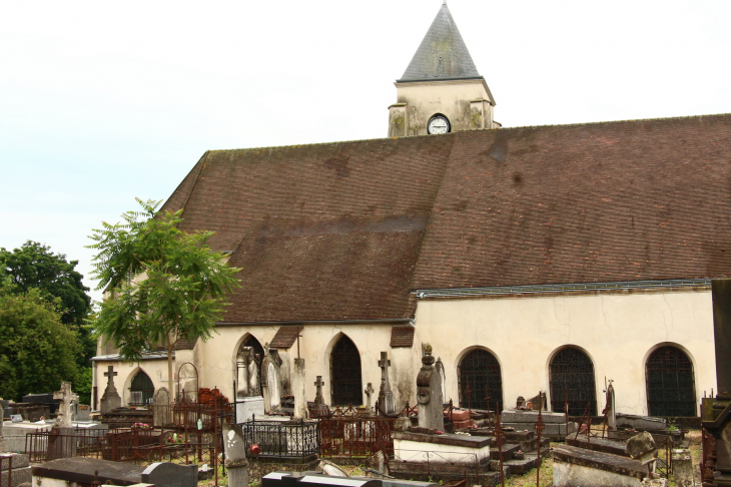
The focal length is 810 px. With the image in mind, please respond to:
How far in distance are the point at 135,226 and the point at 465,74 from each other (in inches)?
772

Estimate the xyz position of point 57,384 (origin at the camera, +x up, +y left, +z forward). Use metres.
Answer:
(-6.16, 13.48, 35.47)

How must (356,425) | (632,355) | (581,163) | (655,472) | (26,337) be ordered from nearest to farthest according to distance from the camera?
(655,472) → (356,425) → (632,355) → (581,163) → (26,337)

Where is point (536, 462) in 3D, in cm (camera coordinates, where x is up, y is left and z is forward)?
(-410, -320, 1519)

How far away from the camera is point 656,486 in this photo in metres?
11.0

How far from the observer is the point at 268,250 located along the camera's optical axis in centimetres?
2755

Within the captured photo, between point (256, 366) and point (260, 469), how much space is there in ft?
23.5

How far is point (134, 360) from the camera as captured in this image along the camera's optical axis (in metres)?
24.2

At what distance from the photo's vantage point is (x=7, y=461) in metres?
13.8

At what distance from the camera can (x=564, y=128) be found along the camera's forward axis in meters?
28.3

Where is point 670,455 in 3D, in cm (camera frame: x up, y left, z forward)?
(-361, -520, 1383)

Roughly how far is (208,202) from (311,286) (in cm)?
681

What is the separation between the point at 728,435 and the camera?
8.16 m

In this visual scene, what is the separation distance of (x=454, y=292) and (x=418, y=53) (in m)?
18.5

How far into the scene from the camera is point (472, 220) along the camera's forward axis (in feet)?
82.9

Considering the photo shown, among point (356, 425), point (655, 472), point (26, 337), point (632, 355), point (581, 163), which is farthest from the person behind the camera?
point (26, 337)

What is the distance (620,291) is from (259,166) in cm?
1487

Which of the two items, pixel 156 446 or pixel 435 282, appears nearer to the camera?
pixel 156 446

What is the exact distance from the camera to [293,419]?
17797 millimetres

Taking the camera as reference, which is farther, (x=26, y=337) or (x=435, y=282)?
(x=26, y=337)

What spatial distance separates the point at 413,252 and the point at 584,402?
6.94 m

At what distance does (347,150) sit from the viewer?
30703 millimetres
